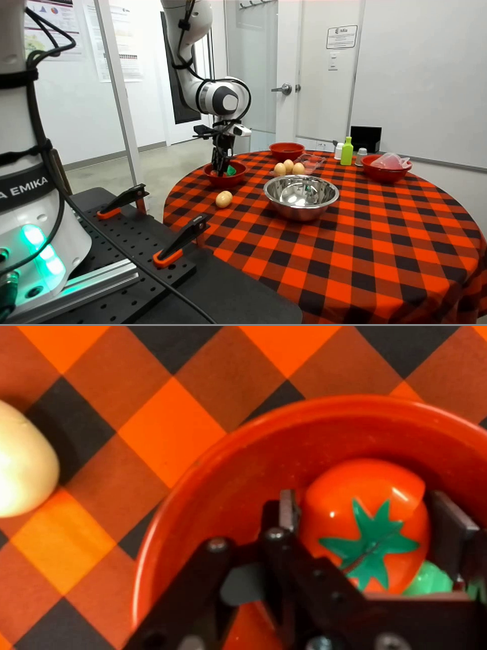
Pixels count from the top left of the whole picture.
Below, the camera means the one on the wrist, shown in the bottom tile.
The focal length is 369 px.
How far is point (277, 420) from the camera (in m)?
0.121
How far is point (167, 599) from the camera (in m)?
0.095
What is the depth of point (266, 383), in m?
0.179
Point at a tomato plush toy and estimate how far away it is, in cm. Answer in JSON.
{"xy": [365, 527], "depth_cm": 14.2}
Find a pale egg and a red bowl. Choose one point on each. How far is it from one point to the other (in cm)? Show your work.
Pale egg: at (9, 460), depth ≈ 15.4 cm
Red bowl: at (249, 479), depth ≈ 15.0 cm
Gap in the image plane ≈ 10.1 cm
Depth gap = 15.4 - 15.0 = 0.4 cm
Straight-line distance = √(gap in the image plane² + depth gap²) = √(10.1² + 0.4²) = 10.1 cm
